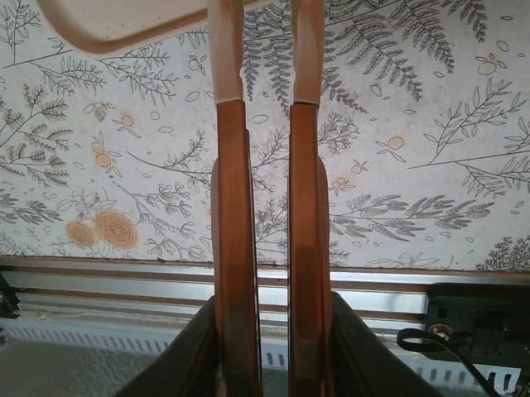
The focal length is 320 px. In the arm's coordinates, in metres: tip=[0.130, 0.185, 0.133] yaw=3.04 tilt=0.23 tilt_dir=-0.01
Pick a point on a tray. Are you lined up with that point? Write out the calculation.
Tray: at (96, 26)
Spot straight below the gripper: (316, 159)
Offset right in the picture ≈ -0.133 m
Offset up in the picture ≈ 0.077 m
Picture right, in the arm's axes = (cos(yaw), sin(yaw)) = (cos(3.04), sin(3.04)) = (-0.995, 0.101)
Picture up, in the arm's axes = (-sin(yaw), cos(yaw)) = (-0.101, -0.995)
Move = offset right × picture right + offset up × picture up = -0.133 × (-0.995, 0.101) + 0.077 × (-0.101, -0.995) = (0.125, -0.090) m
Goal = tip + move = (0.130, 0.185) + (0.125, -0.090) = (0.255, 0.095) m
Length of the move = √(0.125² + (-0.090)²) = 0.154 m
Lined up (within 0.02 m)? 0.154 ≥ 0.02, so no
